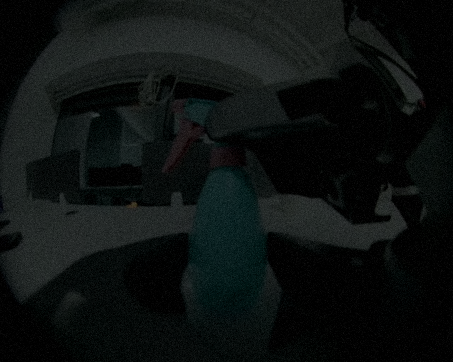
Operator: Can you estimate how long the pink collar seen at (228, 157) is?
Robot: Around 29 mm long.
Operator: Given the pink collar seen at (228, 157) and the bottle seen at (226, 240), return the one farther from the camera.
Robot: The pink collar is the more distant one.
